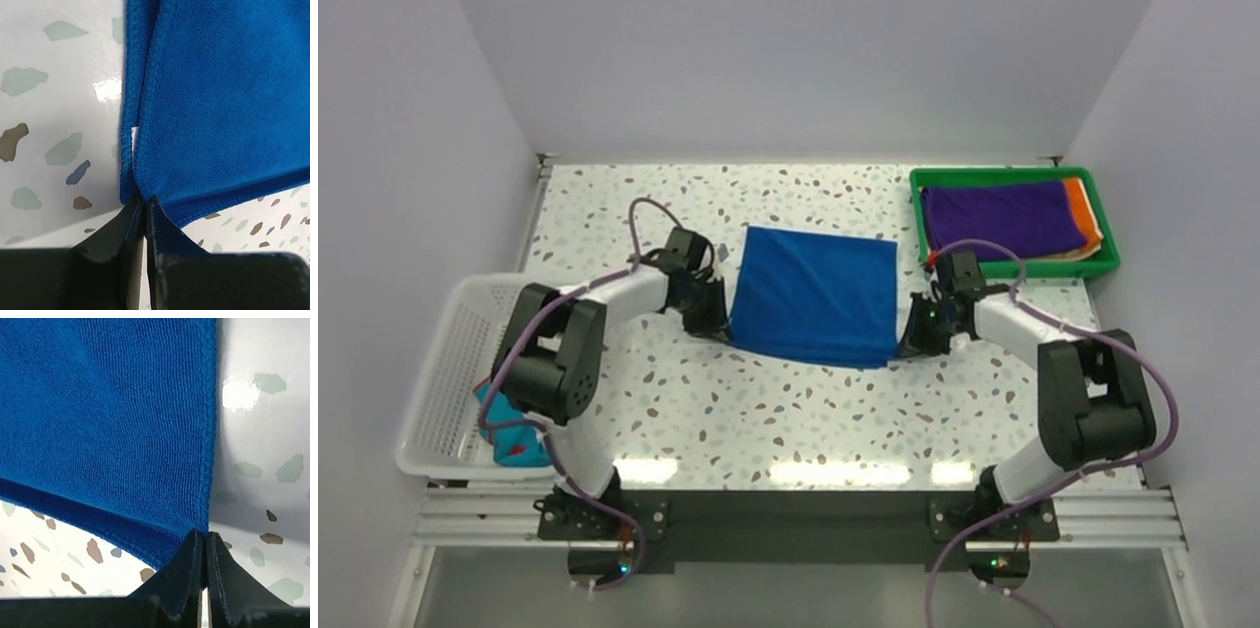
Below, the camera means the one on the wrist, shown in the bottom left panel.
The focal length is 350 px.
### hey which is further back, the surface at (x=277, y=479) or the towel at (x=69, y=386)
the towel at (x=69, y=386)

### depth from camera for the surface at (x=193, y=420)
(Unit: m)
Depth: 0.137 m.

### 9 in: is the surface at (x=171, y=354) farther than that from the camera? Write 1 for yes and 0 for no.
0

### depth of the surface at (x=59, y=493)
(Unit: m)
Its depth is about 0.199 m.

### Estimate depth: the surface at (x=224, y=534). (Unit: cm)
Roughly 16.0 cm.

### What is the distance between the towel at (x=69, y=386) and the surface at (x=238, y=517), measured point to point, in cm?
Around 9.4 cm, point to point.

